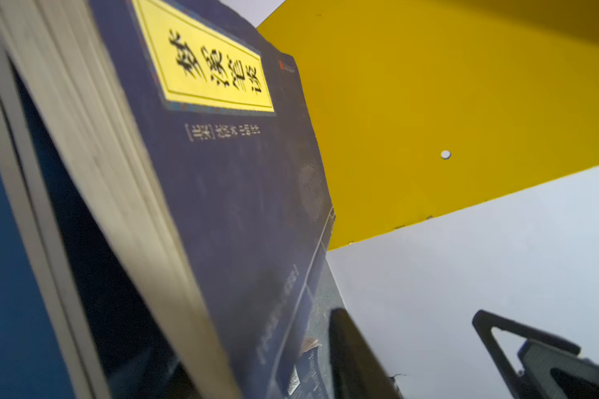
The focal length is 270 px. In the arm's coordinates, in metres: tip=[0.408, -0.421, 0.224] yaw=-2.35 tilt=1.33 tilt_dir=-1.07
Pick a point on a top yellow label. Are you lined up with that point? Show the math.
Top yellow label: at (210, 71)
Going straight down, the gripper lands at: (167, 355)
Gap right in the image ≈ -0.055 m (measured parallel to the ground, though from here the point appears right of the landing spot)
Gap up in the image ≈ 0.064 m
Image right, in the arm's axes = (cos(yaw), sin(yaw)) = (cos(-2.35), sin(-2.35)) = (-0.703, -0.711)
Image up, in the arm's axes = (-sin(yaw), cos(yaw)) = (0.711, -0.703)
Move = gap right × image right + gap up × image up = -0.055 × (-0.703, -0.711) + 0.064 × (0.711, -0.703) = (0.084, -0.006) m
New position = tip + move = (0.408, -0.421) + (0.084, -0.006) = (0.492, -0.427) m
Distance to move = √(0.084² + (-0.006)²) = 0.084 m
Lined up (within 0.02 m)? 0.084 ≥ 0.02, so no
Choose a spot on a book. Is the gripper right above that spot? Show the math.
Book: at (169, 105)
Going straight down, the gripper lands at: (167, 355)
Gap right in the image ≈ -0.063 m
Gap up in the image ≈ 0.034 m
Image right, in the arm's axes = (cos(yaw), sin(yaw)) = (cos(-2.35), sin(-2.35)) = (-0.703, -0.711)
Image up, in the arm's axes = (-sin(yaw), cos(yaw)) = (0.711, -0.703)
Move = gap right × image right + gap up × image up = -0.063 × (-0.703, -0.711) + 0.034 × (0.711, -0.703) = (0.068, 0.021) m
New position = tip + move = (0.408, -0.421) + (0.068, 0.021) = (0.476, -0.400) m
Distance to move = √(0.068² + 0.021²) = 0.071 m
Lined up (within 0.02 m)? 0.071 ≥ 0.02, so no
